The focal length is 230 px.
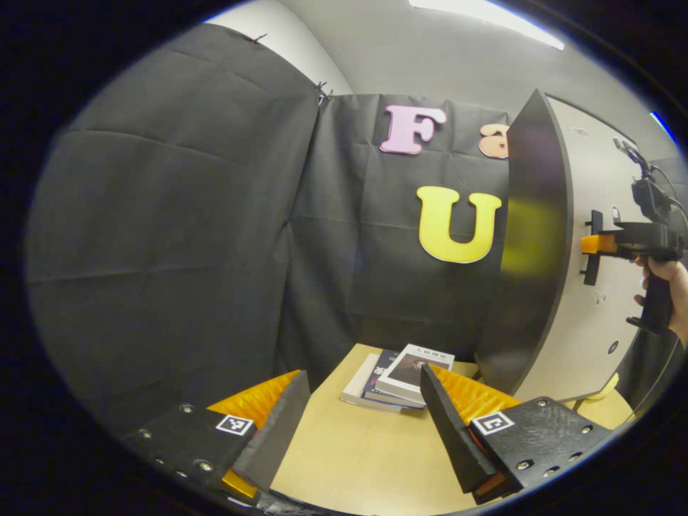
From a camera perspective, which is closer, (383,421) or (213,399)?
(383,421)

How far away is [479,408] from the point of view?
0.243 feet

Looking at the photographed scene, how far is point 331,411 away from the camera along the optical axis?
0.49 meters

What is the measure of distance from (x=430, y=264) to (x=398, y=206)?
0.982 ft

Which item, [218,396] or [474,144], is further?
[474,144]

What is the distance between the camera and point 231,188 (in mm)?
686

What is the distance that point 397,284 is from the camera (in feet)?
2.95

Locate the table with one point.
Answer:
[365,459]

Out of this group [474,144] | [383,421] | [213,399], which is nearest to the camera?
[383,421]

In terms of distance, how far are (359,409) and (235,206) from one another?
815mm

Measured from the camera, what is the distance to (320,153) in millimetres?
941

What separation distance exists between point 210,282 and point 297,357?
58.7 centimetres

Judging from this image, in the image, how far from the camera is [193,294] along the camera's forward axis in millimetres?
591

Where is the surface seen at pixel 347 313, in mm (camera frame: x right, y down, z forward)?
(14, 268, 947)

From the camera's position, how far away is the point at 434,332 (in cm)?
86.6

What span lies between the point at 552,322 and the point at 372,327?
73.4 centimetres

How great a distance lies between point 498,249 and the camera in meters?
0.78

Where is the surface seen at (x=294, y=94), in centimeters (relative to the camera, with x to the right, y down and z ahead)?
(-26.3, -90.5, 82.7)
